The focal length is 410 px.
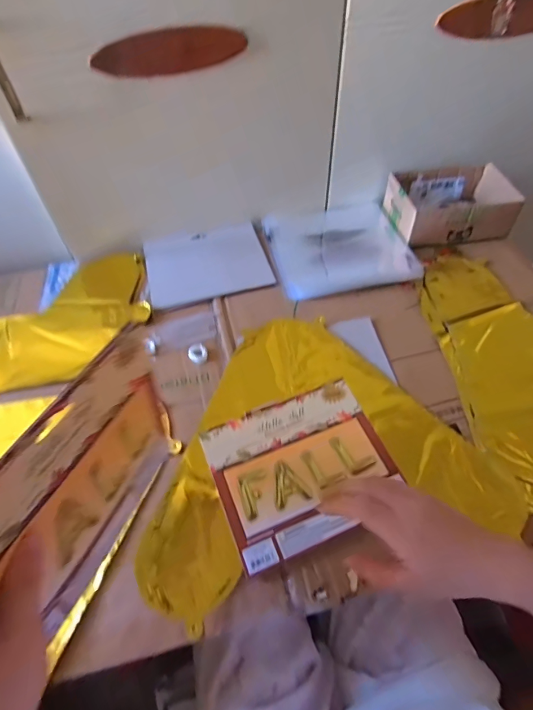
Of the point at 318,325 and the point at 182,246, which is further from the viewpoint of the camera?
the point at 182,246

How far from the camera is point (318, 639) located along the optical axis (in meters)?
0.57

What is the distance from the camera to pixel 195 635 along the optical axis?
1.229 feet

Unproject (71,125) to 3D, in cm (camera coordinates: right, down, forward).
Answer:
(-28.2, -33.3, 58.7)

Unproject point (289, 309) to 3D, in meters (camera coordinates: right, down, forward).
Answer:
(0.035, -0.069, 0.617)

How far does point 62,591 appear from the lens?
0.29m

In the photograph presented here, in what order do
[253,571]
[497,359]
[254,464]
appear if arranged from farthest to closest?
1. [497,359]
2. [254,464]
3. [253,571]

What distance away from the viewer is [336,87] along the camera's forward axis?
1.982 feet

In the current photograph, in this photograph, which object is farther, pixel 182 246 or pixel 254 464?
pixel 182 246

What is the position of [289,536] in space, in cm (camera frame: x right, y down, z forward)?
(2.4, 18.8, 42.0)

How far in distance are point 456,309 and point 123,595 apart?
57.6 centimetres

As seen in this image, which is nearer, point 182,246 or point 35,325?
point 35,325

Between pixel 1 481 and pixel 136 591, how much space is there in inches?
9.71

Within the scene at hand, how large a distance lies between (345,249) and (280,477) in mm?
404

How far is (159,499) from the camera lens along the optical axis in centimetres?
45.6

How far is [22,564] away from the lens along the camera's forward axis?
24.2 centimetres

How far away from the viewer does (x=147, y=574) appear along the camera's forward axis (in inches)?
16.00

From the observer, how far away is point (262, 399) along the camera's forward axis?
0.52 meters

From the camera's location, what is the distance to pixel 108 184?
646 millimetres

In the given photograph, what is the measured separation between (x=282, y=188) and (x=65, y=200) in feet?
1.15

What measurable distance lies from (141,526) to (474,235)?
2.314 feet

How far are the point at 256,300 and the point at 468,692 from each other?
1.823ft

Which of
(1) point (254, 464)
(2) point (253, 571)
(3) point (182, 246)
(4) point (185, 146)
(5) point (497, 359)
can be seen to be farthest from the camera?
(3) point (182, 246)
